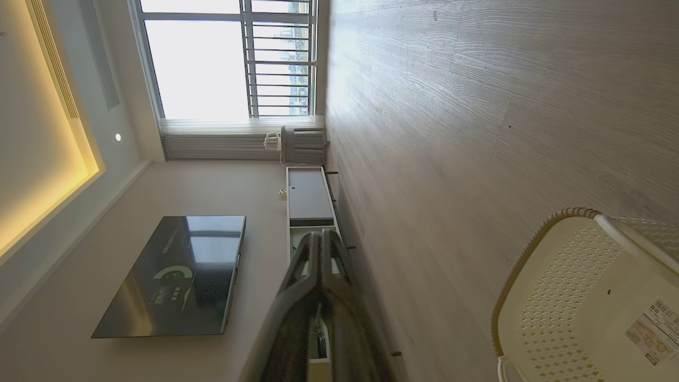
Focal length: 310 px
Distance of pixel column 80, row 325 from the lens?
1.873 m
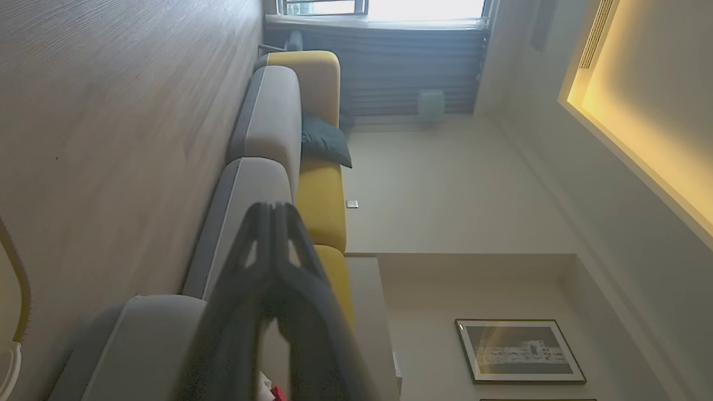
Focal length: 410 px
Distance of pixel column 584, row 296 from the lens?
3.165 m
